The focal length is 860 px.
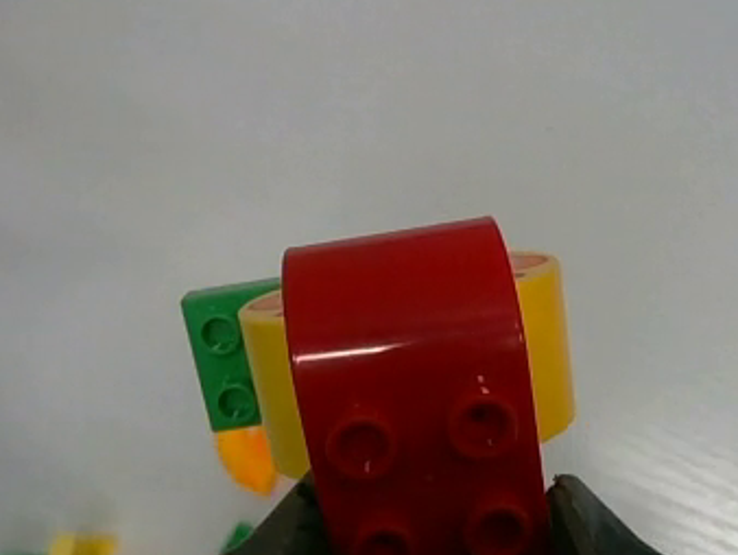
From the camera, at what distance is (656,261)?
34.3 cm

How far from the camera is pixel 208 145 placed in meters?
0.417

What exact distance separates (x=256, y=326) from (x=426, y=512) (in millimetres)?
52

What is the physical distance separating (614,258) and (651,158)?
4.6cm

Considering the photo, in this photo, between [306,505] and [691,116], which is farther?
[691,116]

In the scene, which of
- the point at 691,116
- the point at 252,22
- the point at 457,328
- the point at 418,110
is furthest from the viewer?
the point at 252,22

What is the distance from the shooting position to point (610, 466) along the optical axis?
1.068 feet

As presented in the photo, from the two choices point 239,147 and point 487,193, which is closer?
point 487,193

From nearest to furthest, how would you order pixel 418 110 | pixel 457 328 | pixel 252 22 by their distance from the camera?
pixel 457 328 < pixel 418 110 < pixel 252 22

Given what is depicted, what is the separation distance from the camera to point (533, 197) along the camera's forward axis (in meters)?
0.365

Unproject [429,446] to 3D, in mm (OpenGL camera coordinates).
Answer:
(8, -23, -117)

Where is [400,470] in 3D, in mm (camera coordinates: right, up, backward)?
(4, -27, -118)

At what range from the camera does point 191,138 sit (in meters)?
0.421

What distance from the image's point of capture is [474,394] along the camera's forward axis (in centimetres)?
11.3

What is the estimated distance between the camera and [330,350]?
4.57 inches

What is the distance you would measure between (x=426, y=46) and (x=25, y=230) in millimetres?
211

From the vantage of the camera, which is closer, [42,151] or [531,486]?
[531,486]

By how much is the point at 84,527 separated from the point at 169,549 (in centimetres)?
4.3

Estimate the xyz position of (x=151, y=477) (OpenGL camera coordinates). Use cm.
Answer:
(-9.5, -8.8, -38.0)

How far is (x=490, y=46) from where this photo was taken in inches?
15.35

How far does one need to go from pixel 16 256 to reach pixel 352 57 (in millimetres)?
186

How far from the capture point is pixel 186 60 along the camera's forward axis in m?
0.433

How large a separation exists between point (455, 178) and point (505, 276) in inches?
10.36
